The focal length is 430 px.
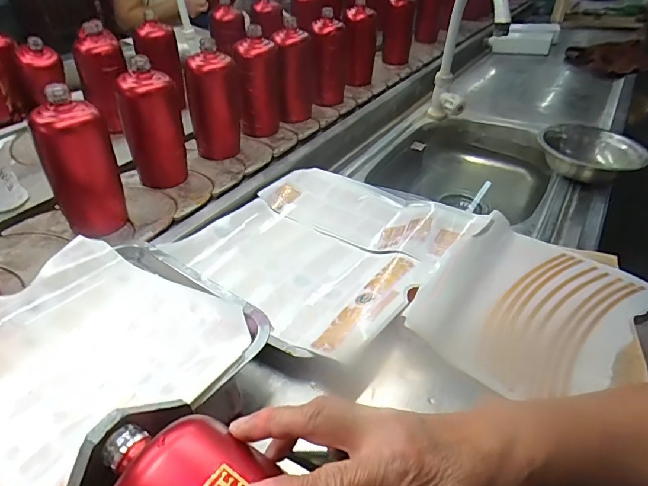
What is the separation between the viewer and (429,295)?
0.478 m

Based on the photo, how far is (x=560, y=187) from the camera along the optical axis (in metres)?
0.681

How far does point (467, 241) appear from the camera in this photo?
1.803 feet

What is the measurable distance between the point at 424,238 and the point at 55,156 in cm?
47.5

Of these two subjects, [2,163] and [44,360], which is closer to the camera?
[44,360]

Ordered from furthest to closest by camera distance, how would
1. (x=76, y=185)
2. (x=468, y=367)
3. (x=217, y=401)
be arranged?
(x=76, y=185), (x=468, y=367), (x=217, y=401)

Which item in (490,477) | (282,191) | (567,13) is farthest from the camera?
(567,13)

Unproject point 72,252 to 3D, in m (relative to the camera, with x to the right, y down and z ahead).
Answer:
(-0.285, 0.011, 0.492)

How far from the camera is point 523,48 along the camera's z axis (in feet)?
4.884

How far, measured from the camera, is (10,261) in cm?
55.0

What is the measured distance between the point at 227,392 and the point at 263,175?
0.402 m

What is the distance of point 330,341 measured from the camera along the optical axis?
17.16 inches

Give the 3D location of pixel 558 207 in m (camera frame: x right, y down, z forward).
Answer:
(0.355, -0.054, 0.656)

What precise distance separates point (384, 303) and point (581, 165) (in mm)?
451

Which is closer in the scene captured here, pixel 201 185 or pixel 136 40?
pixel 201 185

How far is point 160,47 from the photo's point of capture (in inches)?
35.30

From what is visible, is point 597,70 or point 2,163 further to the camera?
point 597,70

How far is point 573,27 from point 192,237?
1.366 metres

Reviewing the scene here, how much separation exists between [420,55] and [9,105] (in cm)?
108.7

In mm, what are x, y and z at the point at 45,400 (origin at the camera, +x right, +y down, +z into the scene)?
(-236, 133, 367)

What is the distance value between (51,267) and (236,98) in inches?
17.53

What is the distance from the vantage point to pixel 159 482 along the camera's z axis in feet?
0.749

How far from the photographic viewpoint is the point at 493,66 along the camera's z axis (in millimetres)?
1518
